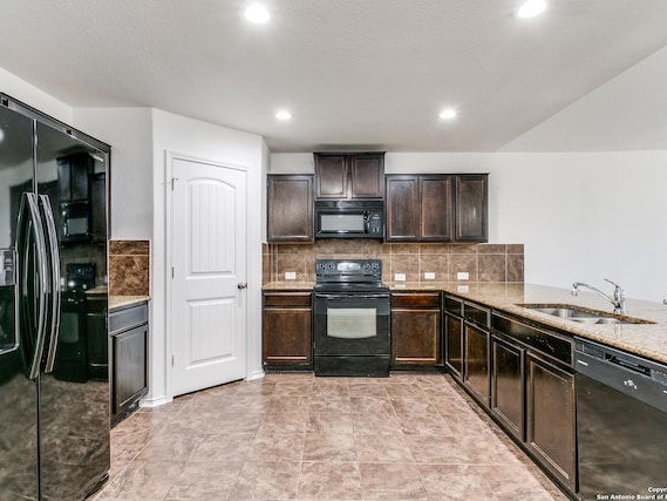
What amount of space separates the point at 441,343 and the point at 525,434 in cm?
145

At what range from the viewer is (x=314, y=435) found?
2.37m

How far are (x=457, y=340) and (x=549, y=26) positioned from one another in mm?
2449

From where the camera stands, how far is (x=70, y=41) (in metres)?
1.88

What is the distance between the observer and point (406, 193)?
153 inches

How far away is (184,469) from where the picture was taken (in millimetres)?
1987

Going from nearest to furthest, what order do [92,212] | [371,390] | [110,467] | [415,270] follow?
[92,212], [110,467], [371,390], [415,270]

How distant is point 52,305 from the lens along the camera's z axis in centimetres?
139

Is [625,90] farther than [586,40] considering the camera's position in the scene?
Yes

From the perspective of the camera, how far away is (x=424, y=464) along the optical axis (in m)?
2.09

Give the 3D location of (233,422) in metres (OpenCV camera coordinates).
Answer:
(-0.75, 1.29, 2.53)

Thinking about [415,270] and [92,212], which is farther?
[415,270]

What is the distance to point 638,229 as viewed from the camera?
414 cm

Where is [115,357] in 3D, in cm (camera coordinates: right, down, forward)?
(-154, 75, 236)

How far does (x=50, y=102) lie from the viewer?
2606 millimetres

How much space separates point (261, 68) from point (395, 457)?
2.61m

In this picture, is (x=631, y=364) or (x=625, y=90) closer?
(x=631, y=364)

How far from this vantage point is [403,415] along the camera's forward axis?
2694 millimetres

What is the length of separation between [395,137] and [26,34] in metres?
2.96

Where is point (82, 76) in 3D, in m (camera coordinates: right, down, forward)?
(-1.73, -1.20, 2.29)

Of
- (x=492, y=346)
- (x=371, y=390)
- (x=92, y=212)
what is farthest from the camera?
(x=371, y=390)

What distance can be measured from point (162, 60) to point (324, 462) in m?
2.67

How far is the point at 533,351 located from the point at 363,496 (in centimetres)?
126
